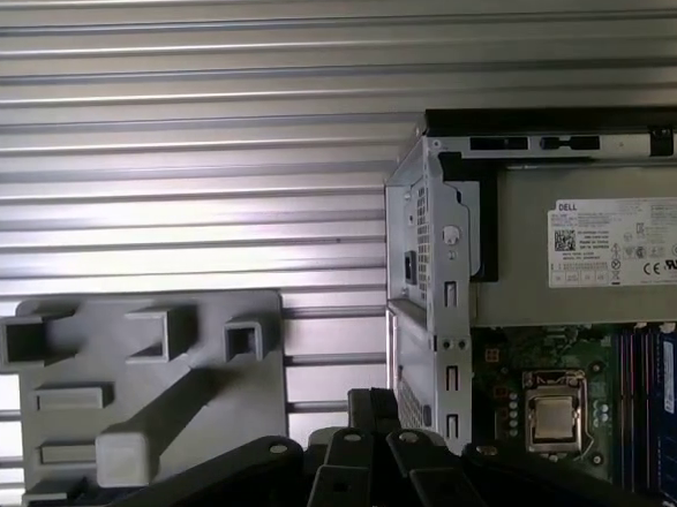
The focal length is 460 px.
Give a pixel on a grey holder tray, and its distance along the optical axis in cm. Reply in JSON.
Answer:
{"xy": [195, 387], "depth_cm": 34.3}

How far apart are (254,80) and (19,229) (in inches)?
9.13

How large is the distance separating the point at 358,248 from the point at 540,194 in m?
0.175

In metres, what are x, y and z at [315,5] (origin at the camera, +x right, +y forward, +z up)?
(-0.019, 0.373, 0.202)

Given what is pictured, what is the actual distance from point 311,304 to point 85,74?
0.266m

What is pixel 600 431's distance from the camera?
364mm

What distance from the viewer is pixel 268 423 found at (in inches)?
14.49

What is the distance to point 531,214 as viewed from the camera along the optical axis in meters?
0.221

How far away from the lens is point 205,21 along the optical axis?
37.4 centimetres

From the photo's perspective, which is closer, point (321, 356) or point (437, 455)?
point (437, 455)

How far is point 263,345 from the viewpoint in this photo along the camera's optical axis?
339mm

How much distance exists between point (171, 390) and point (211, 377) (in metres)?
0.060

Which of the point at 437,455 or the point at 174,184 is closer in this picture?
the point at 437,455

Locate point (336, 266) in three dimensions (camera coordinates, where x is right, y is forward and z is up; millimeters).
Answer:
(-2, 374, -11)

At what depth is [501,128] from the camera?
210 mm

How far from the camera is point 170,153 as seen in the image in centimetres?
37.4

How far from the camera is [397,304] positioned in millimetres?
332
